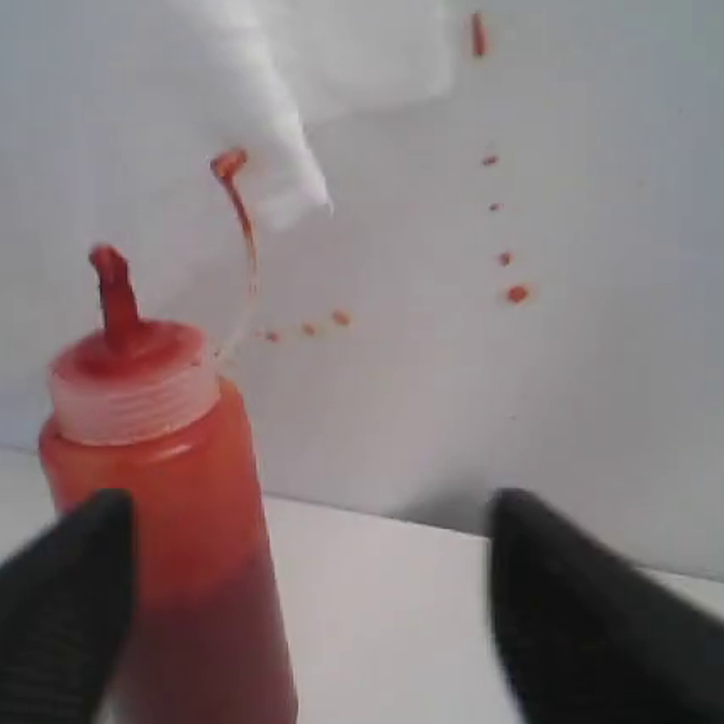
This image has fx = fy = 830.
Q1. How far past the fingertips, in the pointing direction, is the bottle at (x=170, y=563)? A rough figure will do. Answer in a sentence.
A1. The axial distance from the jaws to the bottle at (x=170, y=563) is 5 inches.

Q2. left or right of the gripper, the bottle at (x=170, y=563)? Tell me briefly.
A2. The bottle at (x=170, y=563) lies to the gripper's left.

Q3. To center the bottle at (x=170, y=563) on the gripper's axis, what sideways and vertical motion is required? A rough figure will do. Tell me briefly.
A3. It's 2 inches left and 3 inches down.

